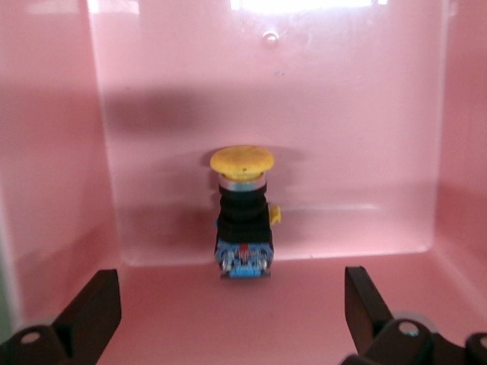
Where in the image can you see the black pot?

can't see any black pot

